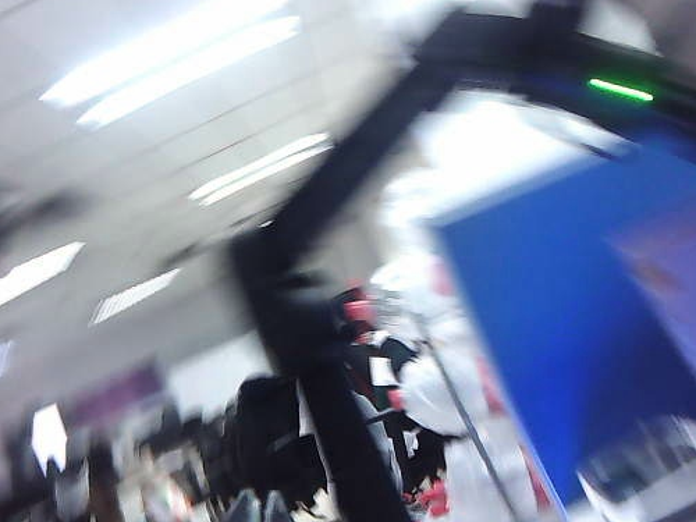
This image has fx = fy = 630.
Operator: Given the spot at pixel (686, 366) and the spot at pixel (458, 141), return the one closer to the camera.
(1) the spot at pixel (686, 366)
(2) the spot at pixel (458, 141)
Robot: 1
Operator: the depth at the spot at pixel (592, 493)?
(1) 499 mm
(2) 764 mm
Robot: 2
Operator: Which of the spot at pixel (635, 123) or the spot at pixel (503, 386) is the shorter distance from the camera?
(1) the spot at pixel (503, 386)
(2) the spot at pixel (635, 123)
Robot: 2
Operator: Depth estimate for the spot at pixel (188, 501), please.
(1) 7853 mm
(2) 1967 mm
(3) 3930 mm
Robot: 3
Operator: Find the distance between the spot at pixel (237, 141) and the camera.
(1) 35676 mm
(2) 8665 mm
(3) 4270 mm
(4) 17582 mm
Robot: 3
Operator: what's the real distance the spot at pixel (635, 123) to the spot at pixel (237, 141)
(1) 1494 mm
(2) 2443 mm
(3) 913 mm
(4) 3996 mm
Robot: 4
